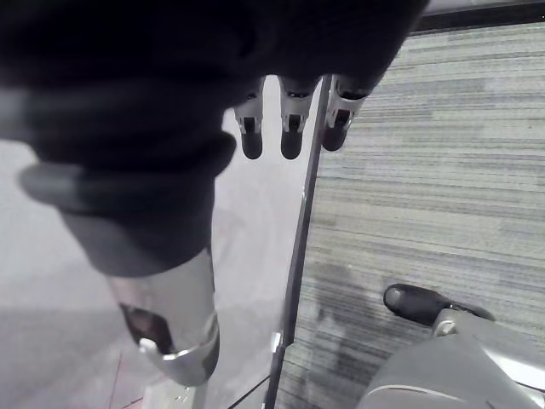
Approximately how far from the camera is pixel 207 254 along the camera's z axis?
0.085m

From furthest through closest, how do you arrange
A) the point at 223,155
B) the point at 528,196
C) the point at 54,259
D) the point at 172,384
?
the point at 528,196, the point at 172,384, the point at 54,259, the point at 223,155

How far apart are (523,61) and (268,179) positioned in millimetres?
647

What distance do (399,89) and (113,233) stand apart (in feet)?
2.566

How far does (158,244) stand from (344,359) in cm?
63.2

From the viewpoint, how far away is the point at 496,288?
1.621 ft

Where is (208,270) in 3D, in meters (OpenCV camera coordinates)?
(-0.019, 0.019, 0.087)

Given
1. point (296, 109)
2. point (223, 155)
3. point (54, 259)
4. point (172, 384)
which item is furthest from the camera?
point (172, 384)

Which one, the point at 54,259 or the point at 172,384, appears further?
the point at 172,384

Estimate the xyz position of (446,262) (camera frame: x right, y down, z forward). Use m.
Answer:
(0.381, 0.103, 0.538)

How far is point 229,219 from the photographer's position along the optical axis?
1.197 feet

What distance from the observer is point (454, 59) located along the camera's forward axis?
617 millimetres

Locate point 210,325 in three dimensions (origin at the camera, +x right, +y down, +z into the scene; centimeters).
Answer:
(-2.4, 4.9, 11.3)

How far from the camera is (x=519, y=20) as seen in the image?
523 mm

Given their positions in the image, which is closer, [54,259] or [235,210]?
[54,259]

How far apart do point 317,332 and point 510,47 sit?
786 mm

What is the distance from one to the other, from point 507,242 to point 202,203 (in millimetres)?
663

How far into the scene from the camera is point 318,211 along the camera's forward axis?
677mm

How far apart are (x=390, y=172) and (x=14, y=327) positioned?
0.681m

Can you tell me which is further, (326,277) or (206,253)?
(326,277)

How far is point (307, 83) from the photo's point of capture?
0.078m

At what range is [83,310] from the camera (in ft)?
0.670

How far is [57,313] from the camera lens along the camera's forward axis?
0.188 metres
